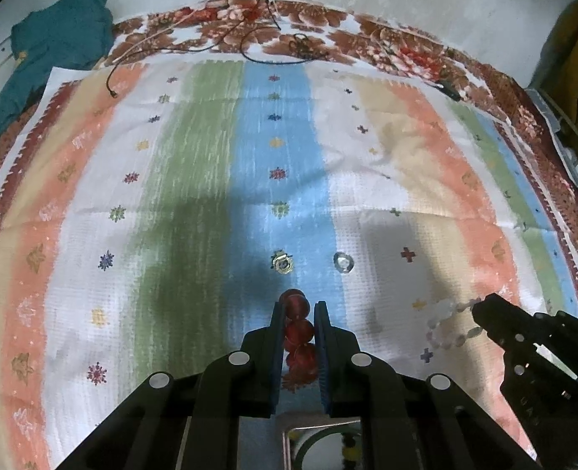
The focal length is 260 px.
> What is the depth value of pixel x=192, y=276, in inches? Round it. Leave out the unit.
9
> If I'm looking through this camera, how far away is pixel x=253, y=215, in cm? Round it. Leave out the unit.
27
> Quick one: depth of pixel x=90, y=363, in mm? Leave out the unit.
168
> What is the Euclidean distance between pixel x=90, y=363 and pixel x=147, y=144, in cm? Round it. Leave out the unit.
28
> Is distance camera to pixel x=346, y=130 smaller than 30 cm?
no
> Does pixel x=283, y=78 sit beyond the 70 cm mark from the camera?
no
